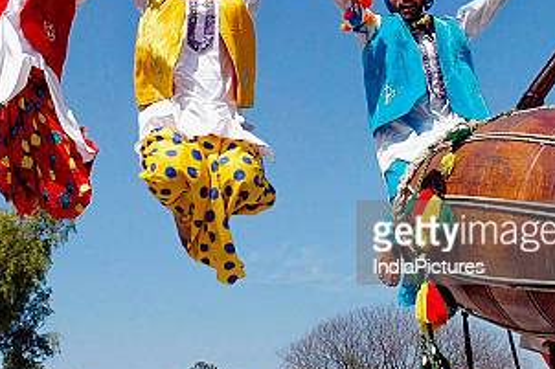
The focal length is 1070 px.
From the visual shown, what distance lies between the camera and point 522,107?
3.62 meters

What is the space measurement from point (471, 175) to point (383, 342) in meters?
23.0

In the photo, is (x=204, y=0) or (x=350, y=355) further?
(x=350, y=355)

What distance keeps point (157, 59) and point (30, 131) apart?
81cm

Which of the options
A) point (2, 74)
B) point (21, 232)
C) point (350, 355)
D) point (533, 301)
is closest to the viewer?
point (533, 301)

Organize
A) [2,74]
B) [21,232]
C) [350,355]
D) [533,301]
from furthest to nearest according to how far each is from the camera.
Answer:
[350,355]
[21,232]
[2,74]
[533,301]

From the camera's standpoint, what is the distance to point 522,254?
317 centimetres

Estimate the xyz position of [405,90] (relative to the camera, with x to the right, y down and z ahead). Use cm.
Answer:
(72, -53, 600)

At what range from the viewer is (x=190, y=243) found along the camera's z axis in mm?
5896

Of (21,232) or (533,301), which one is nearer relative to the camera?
(533,301)

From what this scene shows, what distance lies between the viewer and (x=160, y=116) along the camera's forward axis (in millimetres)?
5755

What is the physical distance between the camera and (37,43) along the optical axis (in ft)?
18.9

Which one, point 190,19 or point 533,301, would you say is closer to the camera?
point 533,301

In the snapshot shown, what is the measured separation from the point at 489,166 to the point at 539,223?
27 cm

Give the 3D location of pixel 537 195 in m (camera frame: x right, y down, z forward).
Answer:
(0.75, 0.03, 3.14)

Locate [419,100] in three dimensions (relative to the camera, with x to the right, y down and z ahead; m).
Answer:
(0.80, -0.48, 6.03)

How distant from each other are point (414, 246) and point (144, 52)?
9.28 ft

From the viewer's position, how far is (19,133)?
588cm

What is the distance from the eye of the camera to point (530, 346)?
3693mm

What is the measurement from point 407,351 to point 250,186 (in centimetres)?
1986

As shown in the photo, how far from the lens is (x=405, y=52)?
6.06 metres

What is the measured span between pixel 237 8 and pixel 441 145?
2.62 m

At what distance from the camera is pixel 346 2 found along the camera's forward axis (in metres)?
6.10
